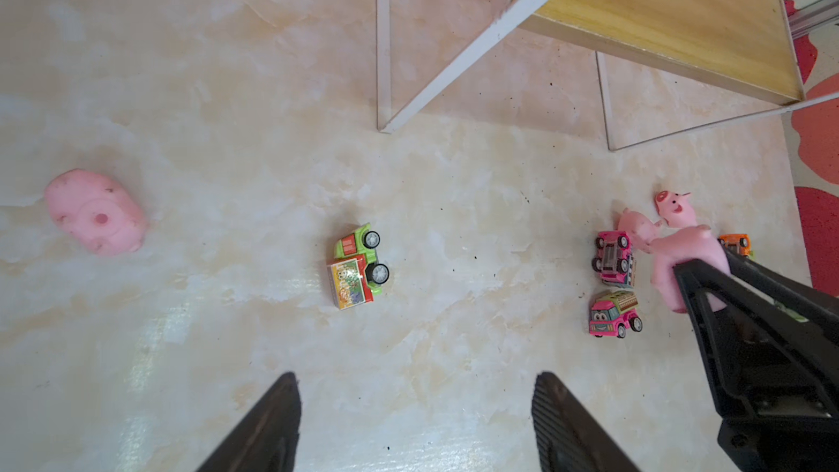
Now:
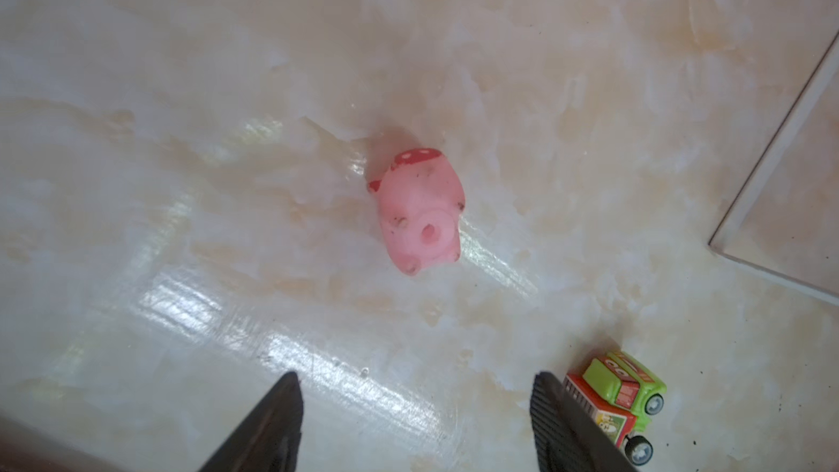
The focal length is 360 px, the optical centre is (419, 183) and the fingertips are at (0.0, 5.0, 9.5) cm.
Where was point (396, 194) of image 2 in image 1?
[53, 206]
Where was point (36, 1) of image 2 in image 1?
out of view
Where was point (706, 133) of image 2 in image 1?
[323, 68]
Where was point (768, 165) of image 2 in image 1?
[383, 64]
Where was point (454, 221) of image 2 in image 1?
[118, 203]
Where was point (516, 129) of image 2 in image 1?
[169, 134]
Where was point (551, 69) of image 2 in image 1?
[173, 88]
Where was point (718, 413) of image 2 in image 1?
[479, 228]
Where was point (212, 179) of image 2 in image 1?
out of view
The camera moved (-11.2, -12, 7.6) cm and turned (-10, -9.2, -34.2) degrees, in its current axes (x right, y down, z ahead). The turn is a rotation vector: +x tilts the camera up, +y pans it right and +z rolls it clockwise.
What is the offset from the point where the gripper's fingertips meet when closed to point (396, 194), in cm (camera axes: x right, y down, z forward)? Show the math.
Match in image 1: (53, 206)
Lens distortion: small
Corrected for the turn = (53, 206) rotated by (10, 9.2, 34.2) degrees = (199, -30)
Disparity in y = -30 - 194 = -224 px
Pixels from centre = -30 - 183 = -213 px
Depth = (focal length * move down - pixels from centre * move ahead) / disparity = (360 * (-12) - (-213) * 7.6) / (-224) = (-4320 - (-1618.8)) / (-224) = -2701.2 / (-224) = 12.1 cm
Right of the camera = (x - centre x) * depth / focal length = (396 - 419) * 12.1 / 360 = -0.8 cm
Down from the camera = (y - centre y) * depth / focal length = (194 - 183) * 12.1 / 360 = 0.4 cm
From the fingertips = (right, down, depth) - fingertips = (-0.8, 0.4, 12.1) - (0.0, 5.0, 9.5) = (-0.8, -4.6, 2.6) cm
Between the fingers? no
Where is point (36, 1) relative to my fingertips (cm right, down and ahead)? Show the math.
Match in image 1: out of view, so can't triangulate
Depth: about 10.8 cm
Right of the camera: about -11.5 cm
Down from the camera: about -5.1 cm
From the fingertips = (right, down, depth) - fingertips = (-11.5, -5.1, 10.8) - (0.0, 5.0, 9.5) = (-11.5, -10.1, 1.3) cm
Between the fingers? no
